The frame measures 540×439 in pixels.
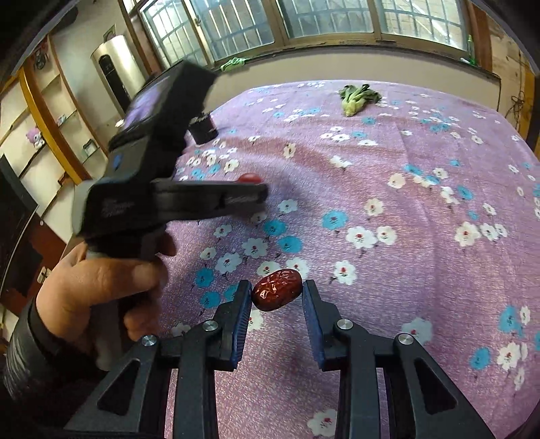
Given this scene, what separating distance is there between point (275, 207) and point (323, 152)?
91 millimetres

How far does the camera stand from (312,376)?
11.4cm

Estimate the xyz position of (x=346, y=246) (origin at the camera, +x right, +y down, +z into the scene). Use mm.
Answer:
(60, 12, 169)

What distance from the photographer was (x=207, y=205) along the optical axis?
10.7cm

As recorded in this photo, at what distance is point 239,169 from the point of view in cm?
28.5

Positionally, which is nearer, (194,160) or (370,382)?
(370,382)

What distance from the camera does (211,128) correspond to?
1.282 feet

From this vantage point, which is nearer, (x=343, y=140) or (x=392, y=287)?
(x=392, y=287)

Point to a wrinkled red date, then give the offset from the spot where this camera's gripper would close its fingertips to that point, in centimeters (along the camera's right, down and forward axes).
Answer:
(277, 293), offset (0.0, -0.2, -1.5)

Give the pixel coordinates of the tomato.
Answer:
(249, 178)

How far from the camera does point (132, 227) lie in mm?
79

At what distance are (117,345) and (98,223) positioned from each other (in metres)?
0.09

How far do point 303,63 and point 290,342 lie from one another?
1.39 m

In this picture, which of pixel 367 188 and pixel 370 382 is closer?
pixel 370 382

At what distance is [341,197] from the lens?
205 millimetres

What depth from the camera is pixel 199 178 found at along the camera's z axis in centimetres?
30.9

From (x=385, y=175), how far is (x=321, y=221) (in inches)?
3.61

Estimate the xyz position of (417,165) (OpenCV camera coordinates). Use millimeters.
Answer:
(175, -83, 203)

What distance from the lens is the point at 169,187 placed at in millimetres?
90
